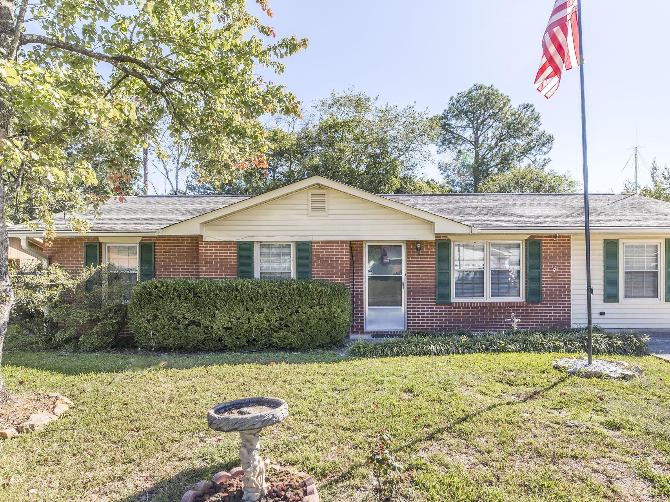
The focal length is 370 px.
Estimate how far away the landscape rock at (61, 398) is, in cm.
473.8
